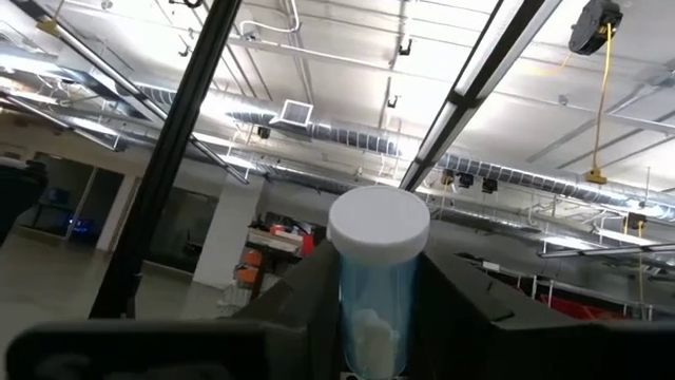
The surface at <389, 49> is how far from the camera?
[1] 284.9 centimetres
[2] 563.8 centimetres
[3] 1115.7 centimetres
1
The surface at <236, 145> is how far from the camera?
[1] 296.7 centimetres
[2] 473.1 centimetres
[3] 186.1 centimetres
2
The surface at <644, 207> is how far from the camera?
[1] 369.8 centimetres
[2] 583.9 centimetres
1
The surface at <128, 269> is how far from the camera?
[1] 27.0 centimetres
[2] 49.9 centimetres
2
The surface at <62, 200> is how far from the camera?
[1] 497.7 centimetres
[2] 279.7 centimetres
1
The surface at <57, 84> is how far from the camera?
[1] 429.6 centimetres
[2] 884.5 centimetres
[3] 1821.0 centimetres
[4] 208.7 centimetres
1
